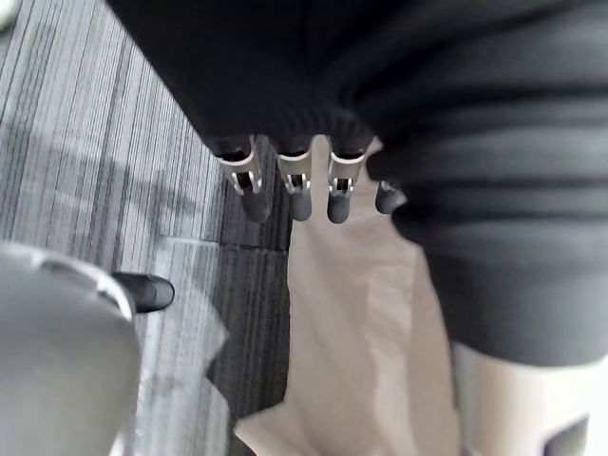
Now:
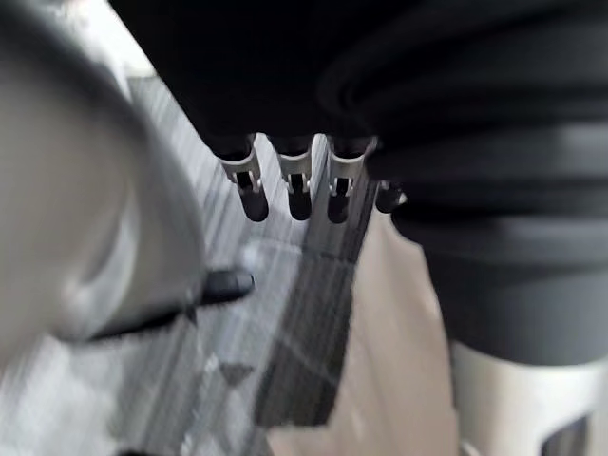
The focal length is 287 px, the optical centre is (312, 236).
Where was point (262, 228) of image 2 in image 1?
[172, 226]
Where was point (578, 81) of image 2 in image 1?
on the gripper
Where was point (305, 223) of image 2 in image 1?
[220, 217]
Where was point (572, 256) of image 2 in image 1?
on the gripper
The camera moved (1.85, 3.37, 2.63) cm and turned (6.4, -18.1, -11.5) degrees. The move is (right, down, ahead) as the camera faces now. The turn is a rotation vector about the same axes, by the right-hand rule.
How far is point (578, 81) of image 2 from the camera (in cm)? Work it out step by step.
In image 1: it moves with the camera, so can't triangulate
Estimated depth ≈ 4.2 cm
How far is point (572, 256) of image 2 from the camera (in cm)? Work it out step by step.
In image 1: it moves with the camera, so can't triangulate
Estimated depth ≈ 5.1 cm
